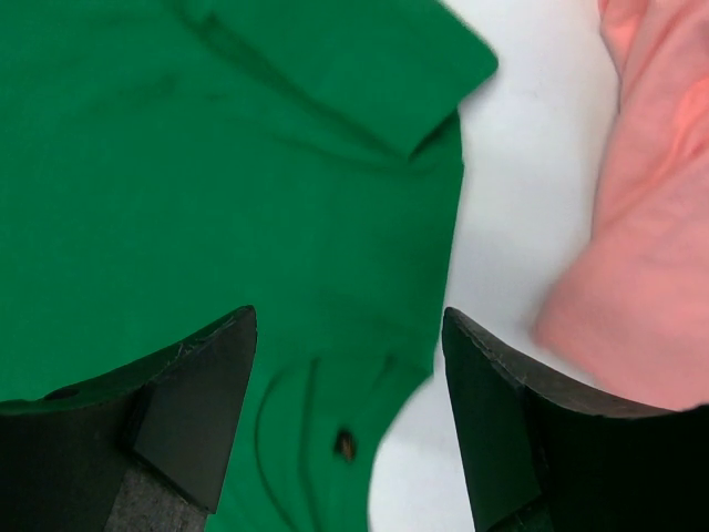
the pink shirt seen at <643, 222> depth estimate = 10 inches.
the point at <568, 287> depth estimate = 10 inches.
the green sleeve seen at <376, 78> depth estimate = 9 inches.
the point at <420, 123> depth estimate = 9 inches.
the point at <624, 171> depth estimate = 10 inches.
the point at <619, 113> depth estimate = 10 inches.
the point at <252, 132> camera depth = 9 inches.
